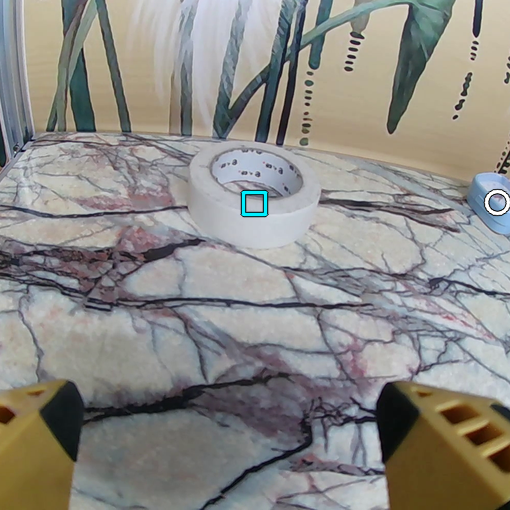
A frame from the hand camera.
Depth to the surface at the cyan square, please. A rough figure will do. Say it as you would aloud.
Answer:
Twenty-six centimetres.
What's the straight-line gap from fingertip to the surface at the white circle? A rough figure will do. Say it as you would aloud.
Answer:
Forty-two centimetres.
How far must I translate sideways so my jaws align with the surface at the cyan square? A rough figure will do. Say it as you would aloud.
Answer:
Right: three centimetres.
